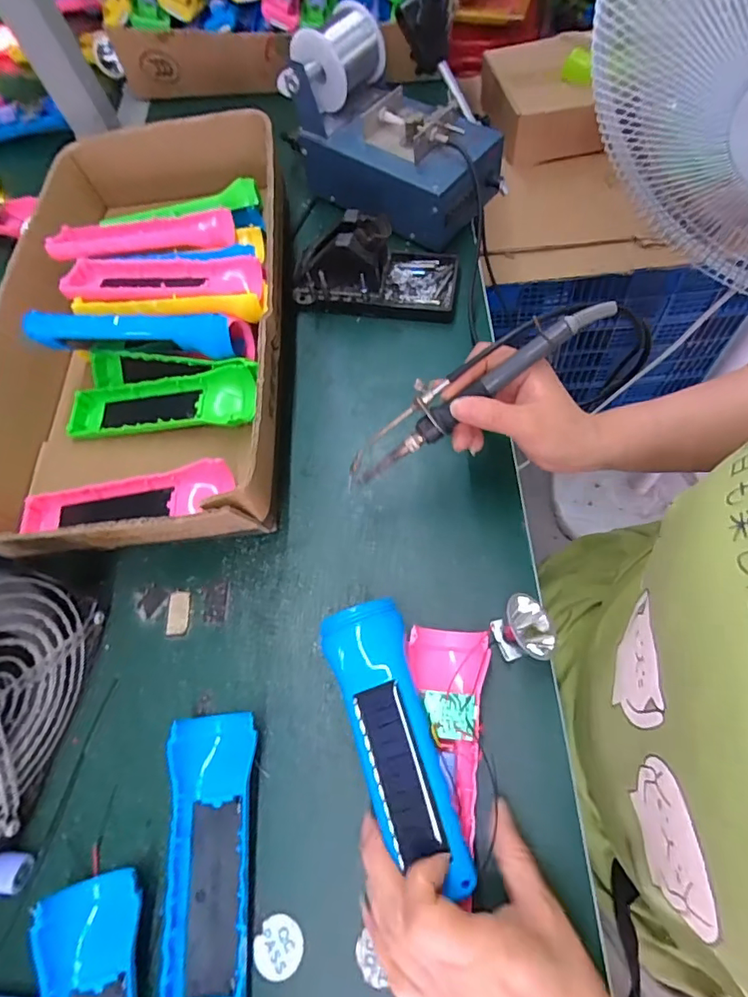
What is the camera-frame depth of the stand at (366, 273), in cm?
47.3
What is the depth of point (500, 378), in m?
0.324
